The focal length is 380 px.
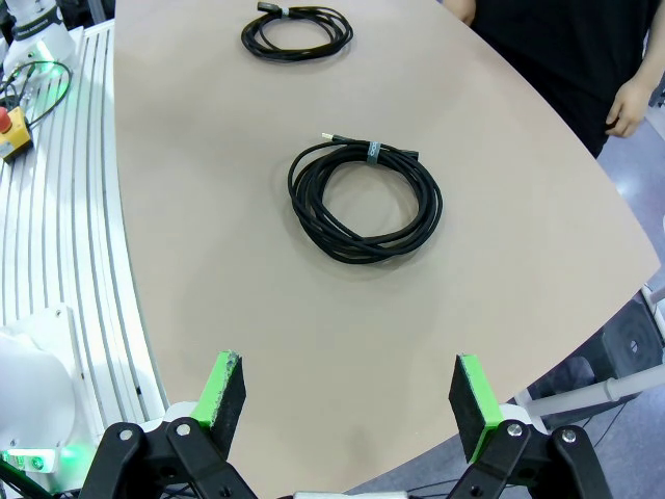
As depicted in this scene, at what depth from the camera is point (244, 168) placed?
1.203ft

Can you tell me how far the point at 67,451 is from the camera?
0.333m

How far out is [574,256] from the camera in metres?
0.361

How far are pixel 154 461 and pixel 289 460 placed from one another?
203 millimetres

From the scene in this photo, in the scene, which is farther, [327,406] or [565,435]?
[327,406]

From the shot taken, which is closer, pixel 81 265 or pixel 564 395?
pixel 81 265

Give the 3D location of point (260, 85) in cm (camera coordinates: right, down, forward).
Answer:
(-9.1, -21.3, 42.7)

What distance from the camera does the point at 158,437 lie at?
0.086 m

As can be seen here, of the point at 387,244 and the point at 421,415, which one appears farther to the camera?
the point at 387,244

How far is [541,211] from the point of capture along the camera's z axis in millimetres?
383

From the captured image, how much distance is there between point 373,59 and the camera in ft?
1.555

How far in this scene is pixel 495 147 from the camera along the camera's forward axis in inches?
16.53

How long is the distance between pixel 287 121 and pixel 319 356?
0.259 m

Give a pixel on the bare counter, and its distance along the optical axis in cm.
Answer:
(207, 208), 34.3 cm

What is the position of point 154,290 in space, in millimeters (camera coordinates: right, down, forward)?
(-157, 29, 302)

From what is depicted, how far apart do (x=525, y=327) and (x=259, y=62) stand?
1.478 feet

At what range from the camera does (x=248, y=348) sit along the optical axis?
28.9 cm

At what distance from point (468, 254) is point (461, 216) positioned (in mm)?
42
